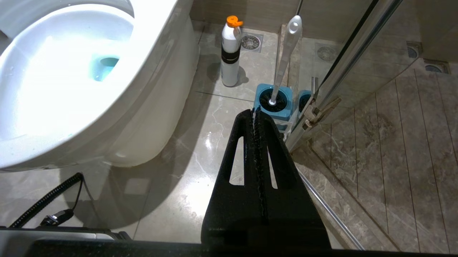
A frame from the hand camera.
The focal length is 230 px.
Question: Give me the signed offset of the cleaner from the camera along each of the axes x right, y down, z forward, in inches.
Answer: 0.3, -9.8, 26.4

